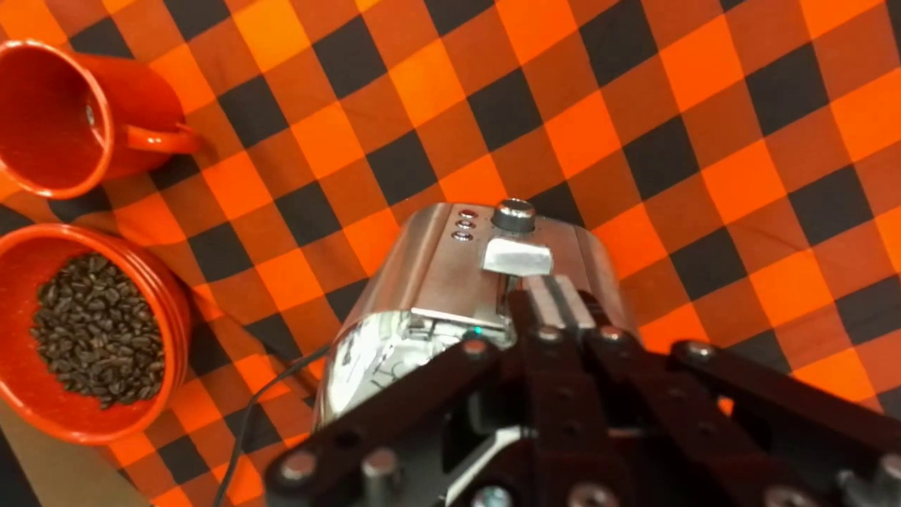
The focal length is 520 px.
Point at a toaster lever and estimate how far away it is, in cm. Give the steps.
Location: (517, 256)
Opposite edges: (485, 252), (553, 265)
Size in pixels = √((553 − 485)² + (265 − 252)²) = 69 px
Physical size ≈ 3.1 cm
Distance = focal length × physical size ÷ size in pixels = 520 × 3.1 ÷ 69 = 23.4 cm
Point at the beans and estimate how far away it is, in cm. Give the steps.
Location: (102, 331)
Opposite edges: (58, 271), (137, 401)
Size in pixels = √((137 − 58)² + (401 − 271)²) = 152 px
Physical size ≈ 11.9 cm
Distance = focal length × physical size ÷ size in pixels = 520 × 11.9 ÷ 152 = 40.7 cm
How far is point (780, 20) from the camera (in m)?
0.309
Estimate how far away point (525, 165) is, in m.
0.353
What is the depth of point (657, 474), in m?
0.087
